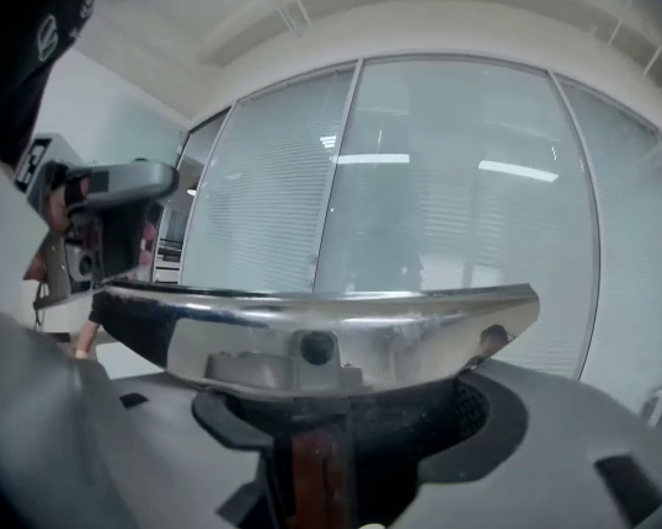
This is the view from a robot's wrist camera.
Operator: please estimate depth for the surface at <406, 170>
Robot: 608 millimeters.
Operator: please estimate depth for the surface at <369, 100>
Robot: 708 millimeters.
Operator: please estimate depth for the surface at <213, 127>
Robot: 1523 millimeters.
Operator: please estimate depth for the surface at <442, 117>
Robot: 559 millimeters.
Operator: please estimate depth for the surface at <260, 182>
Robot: 916 millimeters.
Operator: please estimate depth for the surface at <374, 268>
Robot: 626 millimeters.
